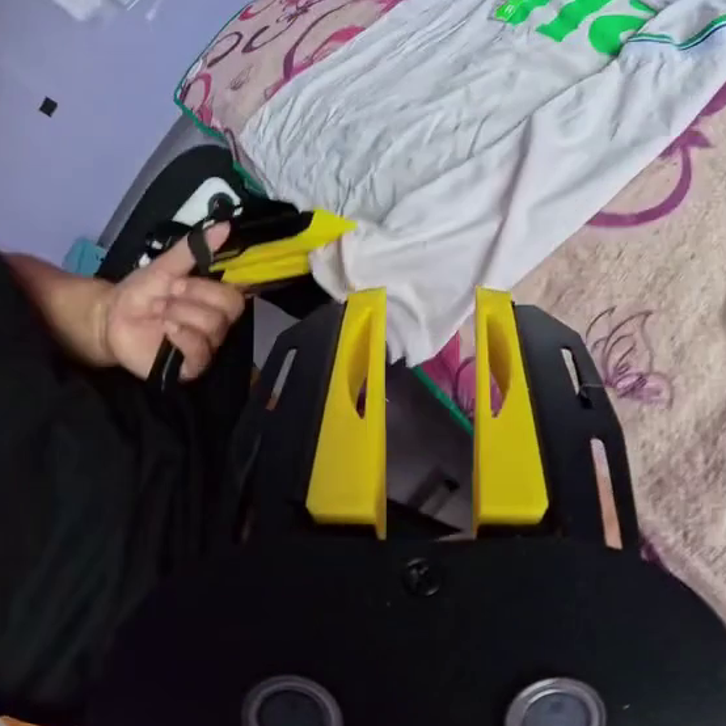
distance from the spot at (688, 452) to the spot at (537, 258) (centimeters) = 15.6
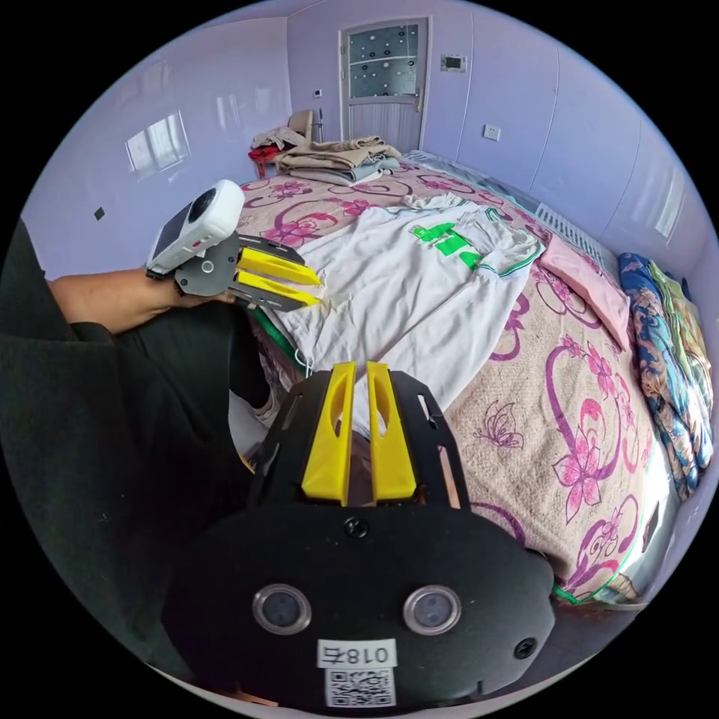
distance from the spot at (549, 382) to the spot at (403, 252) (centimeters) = 32.8
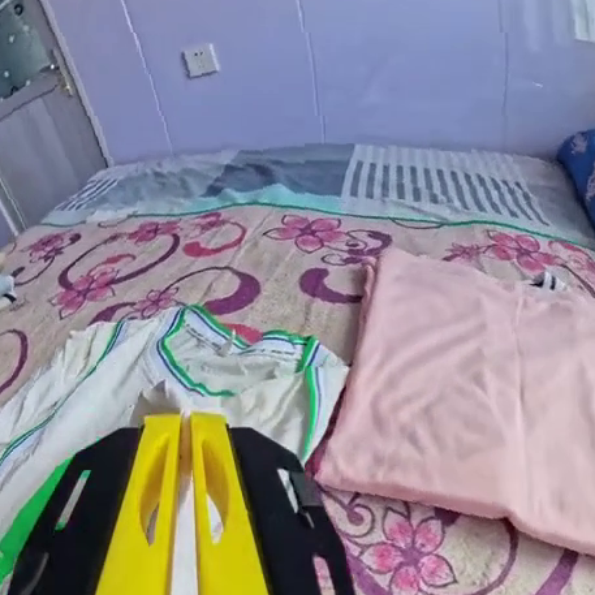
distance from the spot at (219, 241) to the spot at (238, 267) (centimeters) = 10.2
